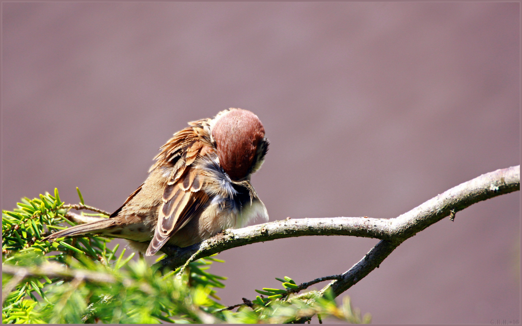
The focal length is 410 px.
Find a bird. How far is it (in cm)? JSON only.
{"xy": [192, 186], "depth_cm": 19.1}
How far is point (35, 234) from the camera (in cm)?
15.9
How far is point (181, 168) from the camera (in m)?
0.197
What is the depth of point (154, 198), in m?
0.189
